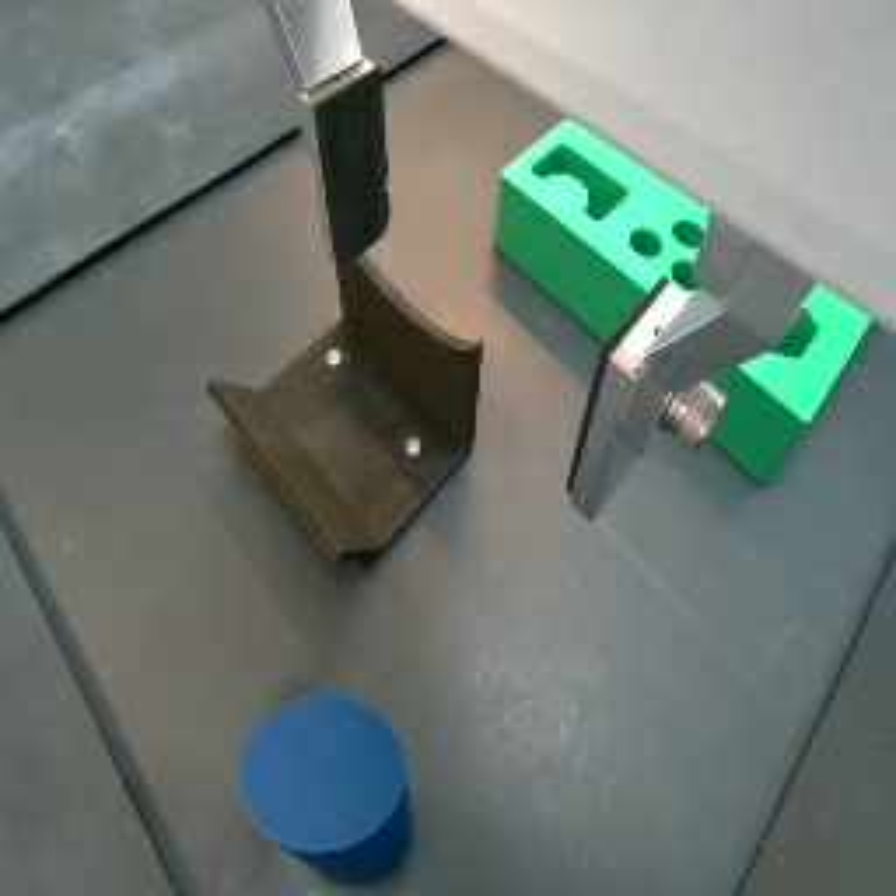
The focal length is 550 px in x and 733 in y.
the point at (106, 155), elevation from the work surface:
36 millimeters
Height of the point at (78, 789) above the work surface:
23 millimeters
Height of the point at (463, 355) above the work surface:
66 millimeters
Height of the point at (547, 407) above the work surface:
0 millimeters
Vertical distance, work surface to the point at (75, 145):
45 millimeters
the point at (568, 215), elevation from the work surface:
49 millimeters
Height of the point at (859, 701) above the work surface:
17 millimeters
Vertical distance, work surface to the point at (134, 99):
49 millimeters
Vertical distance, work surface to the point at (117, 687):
0 millimeters
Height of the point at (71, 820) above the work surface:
28 millimeters
